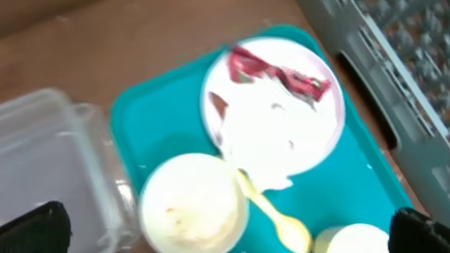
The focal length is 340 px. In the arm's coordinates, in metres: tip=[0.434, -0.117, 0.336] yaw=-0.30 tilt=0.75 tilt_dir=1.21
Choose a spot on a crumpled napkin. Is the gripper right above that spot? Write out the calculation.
Crumpled napkin: pixel (266, 132)
Going straight down, the gripper lands at: (211, 205)
Offset right in the image ~ 0.071 m
Offset up in the image ~ 0.094 m
Image right, in the arm's axes = (cos(yaw), sin(yaw)) = (cos(-0.30), sin(-0.30)) = (0.955, -0.296)
Image up, in the arm's axes = (-sin(yaw), cos(yaw)) = (0.296, 0.955)
Move = offset right * image right + offset up * image up = 0.071 * (0.955, -0.296) + 0.094 * (0.296, 0.955) = (0.096, 0.069) m
New position = tip + move = (0.434, -0.117) + (0.096, 0.069) = (0.530, -0.048) m
Distance to move = sqrt(0.096**2 + 0.069**2) = 0.118 m
Lined up (within 0.02 m)? 0.118 >= 0.02, so no
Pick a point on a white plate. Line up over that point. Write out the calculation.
White plate: pixel (338, 105)
Going straight down, the gripper lands at: (211, 205)
Offset right in the image ~ 0.169 m
Offset up in the image ~ 0.132 m
Image right, in the arm's axes = (cos(yaw), sin(yaw)) = (cos(-0.30), sin(-0.30)) = (0.955, -0.296)
Image up, in the arm's axes = (-sin(yaw), cos(yaw)) = (0.296, 0.955)
Move = offset right * image right + offset up * image up = 0.169 * (0.955, -0.296) + 0.132 * (0.296, 0.955) = (0.200, 0.076) m
New position = tip + move = (0.434, -0.117) + (0.200, 0.076) = (0.634, -0.041) m
Distance to move = sqrt(0.200**2 + 0.076**2) = 0.214 m
Lined up already (within 0.02 m)? 0.214 >= 0.02, so no
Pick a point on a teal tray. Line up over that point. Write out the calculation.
Teal tray: pixel (131, 122)
Going straight down, the gripper lands at: (211, 205)
Offset right in the image ~ -0.108 m
Offset up in the image ~ 0.105 m
Image right, in the arm's axes = (cos(yaw), sin(yaw)) = (cos(-0.30), sin(-0.30)) = (0.955, -0.296)
Image up, in the arm's axes = (-sin(yaw), cos(yaw)) = (0.296, 0.955)
Move = offset right * image right + offset up * image up = -0.108 * (0.955, -0.296) + 0.105 * (0.296, 0.955) = (-0.072, 0.132) m
New position = tip + move = (0.434, -0.117) + (-0.072, 0.132) = (0.362, 0.015) m
Distance to move = sqrt((-0.072)**2 + 0.132**2) = 0.150 m
Lined up already (within 0.02 m)? 0.150 >= 0.02, so no
